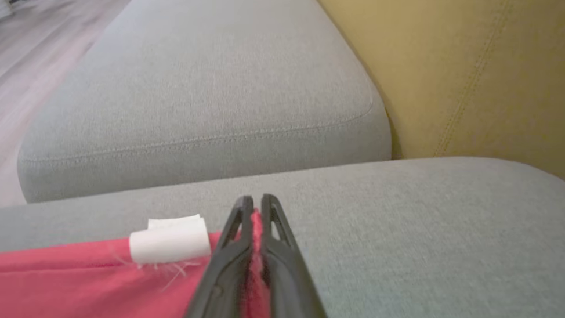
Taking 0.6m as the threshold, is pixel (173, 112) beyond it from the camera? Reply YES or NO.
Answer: NO
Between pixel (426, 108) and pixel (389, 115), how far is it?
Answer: The distance separating pixel (389, 115) and pixel (426, 108) is roughly 0.069m.
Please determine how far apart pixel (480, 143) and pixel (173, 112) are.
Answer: From pixel (480, 143) to pixel (173, 112) it is 0.385m.
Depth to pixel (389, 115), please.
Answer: The z-distance from the camera to pixel (389, 115) is 0.449m.
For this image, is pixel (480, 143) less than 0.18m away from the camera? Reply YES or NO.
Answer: NO
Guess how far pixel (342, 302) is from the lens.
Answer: Pixel (342, 302) is at a depth of 0.171m.
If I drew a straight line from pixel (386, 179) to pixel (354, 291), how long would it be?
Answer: Measured point to point, pixel (386, 179) and pixel (354, 291) are 0.119m apart.
